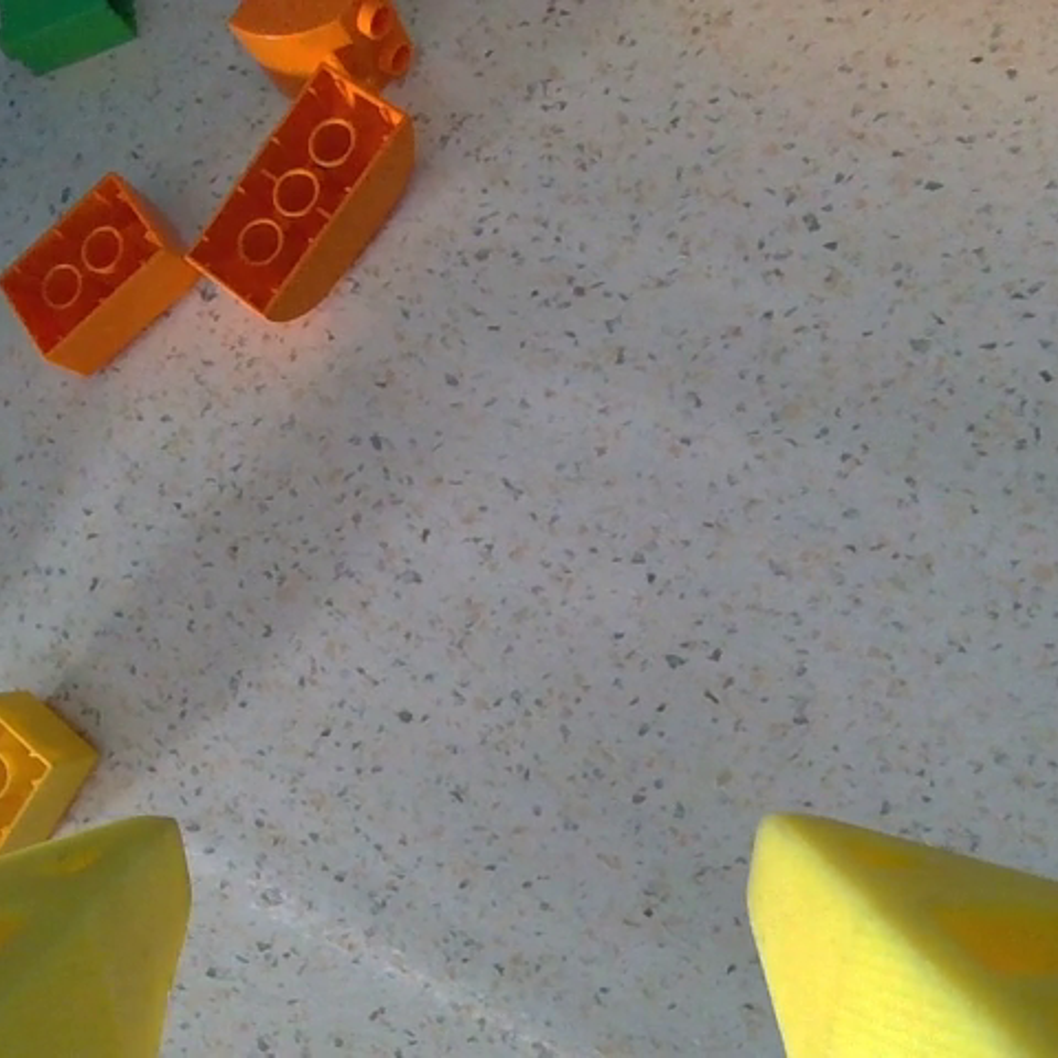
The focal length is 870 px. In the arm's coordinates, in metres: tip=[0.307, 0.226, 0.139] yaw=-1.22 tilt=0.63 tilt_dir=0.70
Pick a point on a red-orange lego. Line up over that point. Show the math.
Red-orange lego: pixel (104, 270)
Going straight down, the gripper lands at: (590, 740)
Offset right in the picture ≈ -0.127 m
Offset up in the picture ≈ 0.130 m
Picture right, in the arm's axes = (cos(yaw), sin(yaw)) = (cos(-1.22), sin(-1.22)) = (0.344, -0.939)
Picture up, in the arm's axes = (-sin(yaw), cos(yaw)) = (0.939, 0.344)
Move = offset right × picture right + offset up × picture up = -0.127 × (0.344, -0.939) + 0.130 × (0.939, 0.344) = (0.078, 0.164) m
New position = tip + move = (0.307, 0.226) + (0.078, 0.164) = (0.385, 0.390) m
Length of the move = √(0.078² + 0.164²) = 0.182 m
Lined up before the move (within 0.02 m)? 0.182 ≥ 0.02, so no
